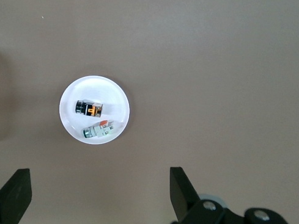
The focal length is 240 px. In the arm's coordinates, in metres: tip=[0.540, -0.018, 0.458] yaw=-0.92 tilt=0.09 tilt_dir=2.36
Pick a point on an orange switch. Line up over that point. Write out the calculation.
Orange switch: at (90, 108)
Going straight down, the gripper lands at: (125, 86)
Offset right in the picture ≈ -0.088 m
Offset up in the picture ≈ -0.053 m
Picture right, in the arm's axes = (cos(yaw), sin(yaw)) = (cos(-0.92), sin(-0.92)) = (0.606, -0.796)
Picture up, in the arm's axes = (-sin(yaw), cos(yaw)) = (0.796, 0.606)
Move = offset right × picture right + offset up × picture up = -0.088 × (0.606, -0.796) + (-0.053) × (0.796, 0.606) = (-0.096, 0.038) m
New position = tip + move = (0.540, -0.018) + (-0.096, 0.038) = (0.444, 0.020) m
Length of the move = √((-0.096)² + 0.038²) = 0.103 m
Lined up before moving (within 0.02 m)? 0.103 ≥ 0.02, so no
